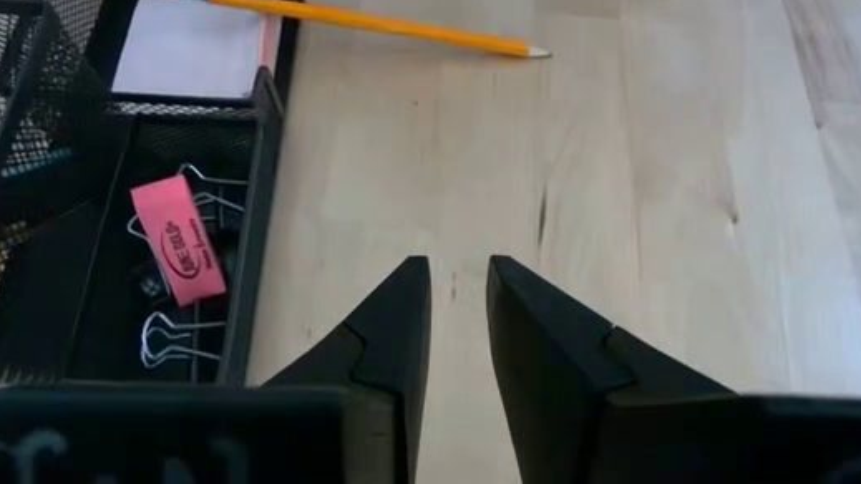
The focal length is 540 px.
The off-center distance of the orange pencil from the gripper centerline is 0.043 metres left.
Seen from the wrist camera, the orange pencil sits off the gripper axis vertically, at 0.048 metres up.
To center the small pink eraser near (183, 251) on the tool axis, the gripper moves 0.090 metres left and 0.034 metres down.
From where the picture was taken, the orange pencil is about 0.255 metres away.
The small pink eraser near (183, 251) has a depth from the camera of 0.200 metres.
